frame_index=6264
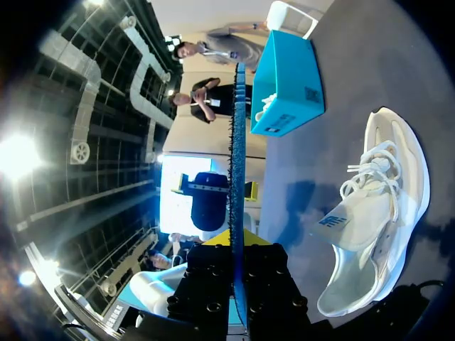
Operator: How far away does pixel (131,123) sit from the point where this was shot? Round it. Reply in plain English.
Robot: From the viewpoint of this photo, pixel (131,123) is 14 feet away.
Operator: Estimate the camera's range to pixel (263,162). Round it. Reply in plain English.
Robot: The distance between the lens and pixel (263,162) is 6 feet.
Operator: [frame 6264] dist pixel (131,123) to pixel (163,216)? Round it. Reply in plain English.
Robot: Measured in 3D, the distance from pixel (131,123) to pixel (163,216) is 15 feet.
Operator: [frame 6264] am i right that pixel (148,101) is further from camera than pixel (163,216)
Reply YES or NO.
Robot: YES
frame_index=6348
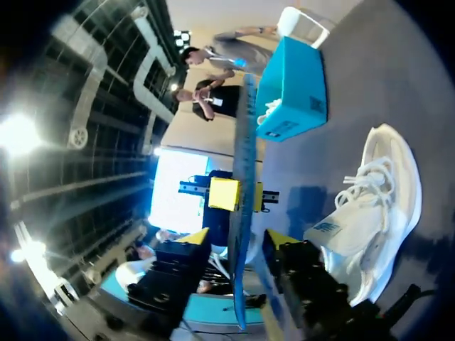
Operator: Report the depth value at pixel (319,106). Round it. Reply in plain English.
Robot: Pixel (319,106) appears at a camera distance of 1 foot.
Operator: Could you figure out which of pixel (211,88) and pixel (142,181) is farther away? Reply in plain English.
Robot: Between pixel (211,88) and pixel (142,181), the more distant from the lens is pixel (142,181).
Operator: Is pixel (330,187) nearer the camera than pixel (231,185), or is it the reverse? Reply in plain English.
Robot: Pixel (330,187) and pixel (231,185) differ in depth, and the closer of them is pixel (231,185).
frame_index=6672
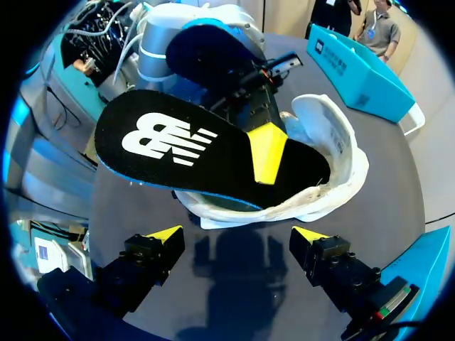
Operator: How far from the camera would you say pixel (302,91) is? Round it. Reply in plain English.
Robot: As far as I can tell, pixel (302,91) is 1 foot from the camera.
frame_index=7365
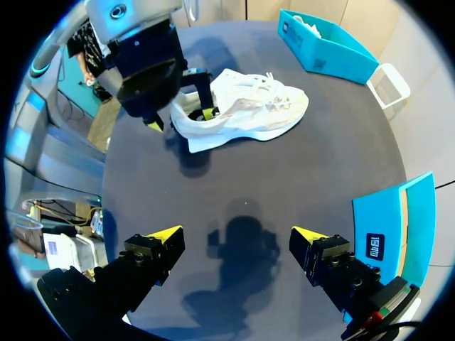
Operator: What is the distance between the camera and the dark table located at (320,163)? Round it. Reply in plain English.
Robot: Relative to the camera, the dark table located at (320,163) sits at a depth of 1 foot.
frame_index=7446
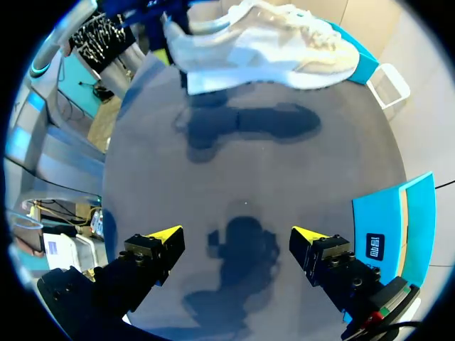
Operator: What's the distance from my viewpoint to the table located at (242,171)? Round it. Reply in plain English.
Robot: The distance between the camera and the table located at (242,171) comes out to 1 foot.
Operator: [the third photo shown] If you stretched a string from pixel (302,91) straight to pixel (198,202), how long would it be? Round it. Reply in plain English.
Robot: The distance of pixel (302,91) from pixel (198,202) is about 1 foot.
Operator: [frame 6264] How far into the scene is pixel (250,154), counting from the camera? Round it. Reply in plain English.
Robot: The distance between the camera and pixel (250,154) comes out to 6 feet.
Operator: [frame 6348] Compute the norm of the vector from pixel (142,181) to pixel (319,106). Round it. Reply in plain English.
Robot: The real-world distance between pixel (142,181) and pixel (319,106) is approximately 22 feet.
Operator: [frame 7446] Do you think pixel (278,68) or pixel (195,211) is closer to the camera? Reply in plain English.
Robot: Between pixel (278,68) and pixel (195,211), the one more in the foreground is pixel (278,68).
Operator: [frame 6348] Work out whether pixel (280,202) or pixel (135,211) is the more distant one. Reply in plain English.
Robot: Given pixel (280,202) and pixel (135,211), the farther one from the lens is pixel (135,211).
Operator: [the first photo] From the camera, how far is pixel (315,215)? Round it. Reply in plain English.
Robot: Pixel (315,215) appears at a camera distance of 1 foot.
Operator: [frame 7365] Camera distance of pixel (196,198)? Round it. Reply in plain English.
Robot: Looking through the camera, pixel (196,198) is about 1 foot away.
